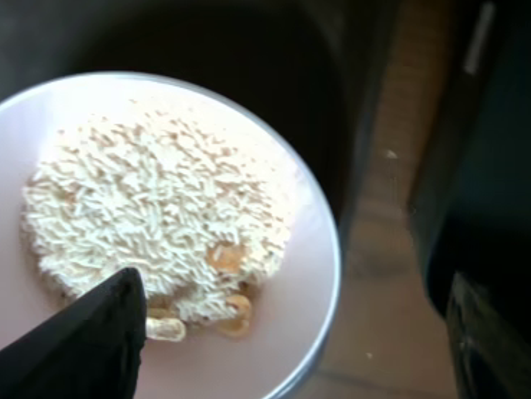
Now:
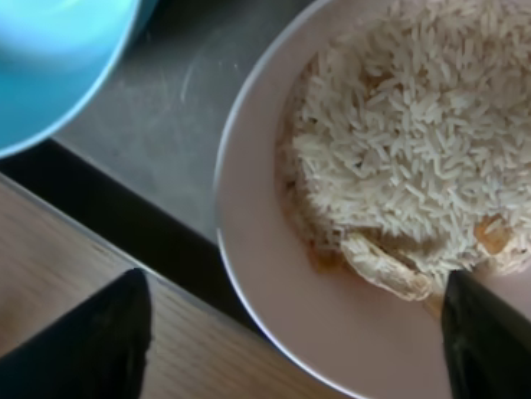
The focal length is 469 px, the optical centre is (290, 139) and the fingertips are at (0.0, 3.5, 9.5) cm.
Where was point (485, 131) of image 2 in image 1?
[166, 192]
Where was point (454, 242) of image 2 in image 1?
[200, 278]
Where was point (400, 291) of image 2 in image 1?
[171, 336]
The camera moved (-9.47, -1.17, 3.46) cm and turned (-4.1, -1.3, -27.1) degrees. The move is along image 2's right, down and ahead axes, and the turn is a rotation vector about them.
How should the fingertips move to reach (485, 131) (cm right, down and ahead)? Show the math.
In image 1: (166, 192)
Lens distortion: small
Corrected for the turn = (166, 192) rotated by (4.1, 1.3, 27.1) degrees = (174, 100)
Disparity in x = 174 − 485 = -311 px
Pixels from centre = 174 − 290 = -116 px
Depth = (focal length × move right − pixels from centre × move ahead) / disparity = (469 × (-9.47) − (-116) × 3.46) / (-311) = (-4441.43 − (-401.36)) / (-311) = -4040.07 / (-311) = 13.0 cm
Right of the camera = (x − centre x) × depth / focal length = (485 − 290) × 13.0 / 469 = 5.4 cm
Down from the camera = (y − centre y) × depth / focal length = (131 − 139) × 13.0 / 469 = -0.2 cm
Offset = (right, down, depth) − fingertips = (5.4, -0.2, 13.0) − (0.0, 3.5, 9.5) = (5.4, -3.7, 3.5) cm
Is that point where the fingertips would close? no
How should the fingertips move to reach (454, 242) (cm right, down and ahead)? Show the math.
In image 1: (200, 278)
Lens distortion: small
Corrected for the turn = (200, 278) rotated by (4.1, 1.3, 27.1) degrees = (167, 191)
Disparity in x = 167 − 454 = -287 px
Pixels from centre = 167 − 290 = -123 px
Depth = (focal length × move right − pixels from centre × move ahead) / disparity = (469 × (-9.47) − (-123) × 3.46) / (-287) = (-4441.43 − (-425.58)) / (-287) = -4015.85 / (-287) = 14.0 cm
Right of the camera = (x − centre x) × depth / focal length = (454 − 290) × 14.0 / 469 = 4.9 cm
Down from the camera = (y − centre y) × depth / focal length = (242 − 139) × 14.0 / 469 = 3.1 cm
Offset = (right, down, depth) − fingertips = (4.9, 3.1, 14.0) − (0.0, 3.5, 9.5) = (4.9, -0.4, 4.5) cm
Is that point where the fingertips would close? no
